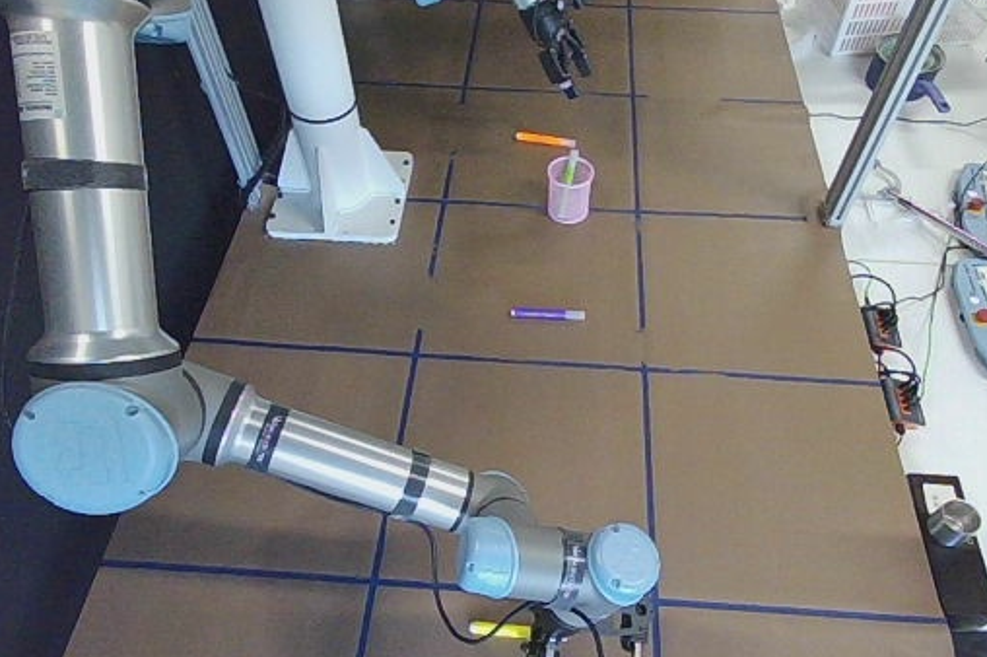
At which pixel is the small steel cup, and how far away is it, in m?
(951, 525), 1.078 m
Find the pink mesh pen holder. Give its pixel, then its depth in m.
(568, 187), 1.455 m
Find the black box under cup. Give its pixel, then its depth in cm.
(962, 576), 106.8 cm
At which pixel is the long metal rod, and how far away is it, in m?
(918, 210), 1.589 m
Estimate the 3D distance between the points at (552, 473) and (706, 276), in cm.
52.1
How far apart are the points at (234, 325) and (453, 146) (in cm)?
63.4
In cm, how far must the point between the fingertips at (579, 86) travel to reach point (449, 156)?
34.5
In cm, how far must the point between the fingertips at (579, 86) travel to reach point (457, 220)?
34.6
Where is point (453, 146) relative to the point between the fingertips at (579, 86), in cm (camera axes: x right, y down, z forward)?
-25.7, 3.6, 23.6
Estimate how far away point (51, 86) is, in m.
0.536
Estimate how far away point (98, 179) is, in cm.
55.7
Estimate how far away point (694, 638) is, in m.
0.980
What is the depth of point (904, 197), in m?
1.649
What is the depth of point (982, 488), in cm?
122.0
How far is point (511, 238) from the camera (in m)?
1.427
